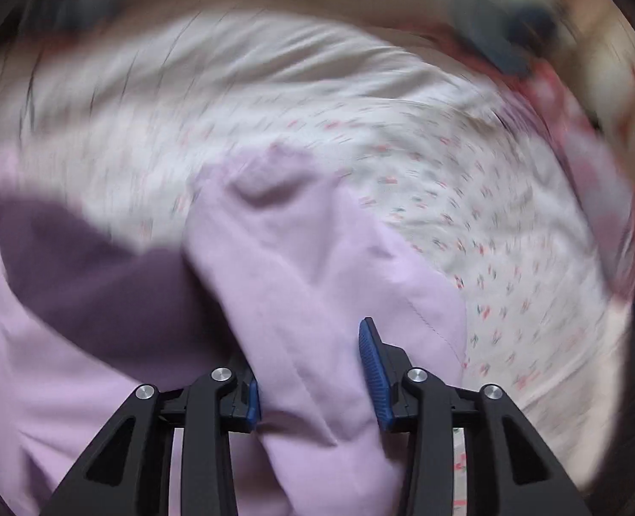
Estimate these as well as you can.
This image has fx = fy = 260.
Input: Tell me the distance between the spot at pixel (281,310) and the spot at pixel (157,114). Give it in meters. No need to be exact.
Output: 0.25
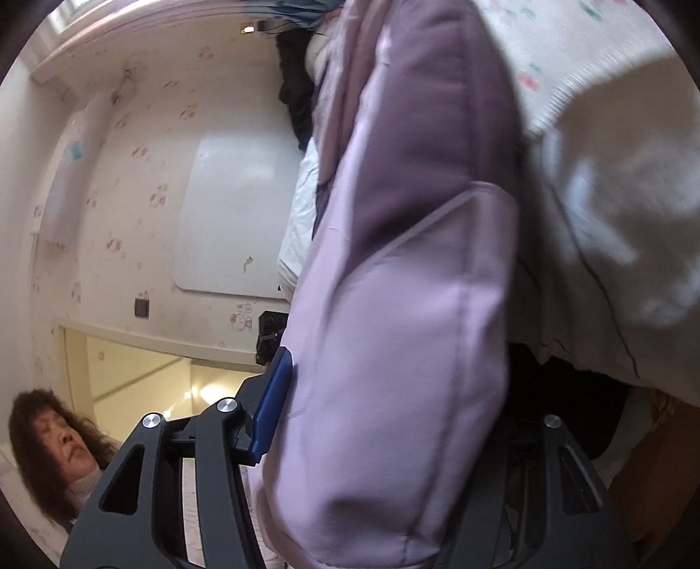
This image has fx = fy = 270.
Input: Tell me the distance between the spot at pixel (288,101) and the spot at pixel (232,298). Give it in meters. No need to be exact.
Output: 0.96
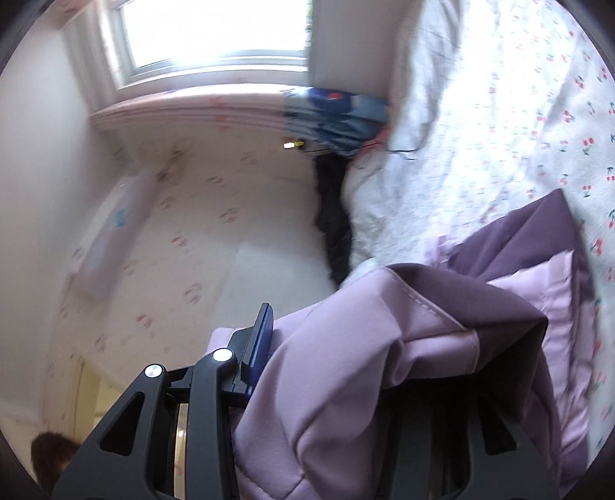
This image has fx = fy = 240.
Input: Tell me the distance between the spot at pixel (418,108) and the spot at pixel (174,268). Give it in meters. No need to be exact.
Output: 1.52
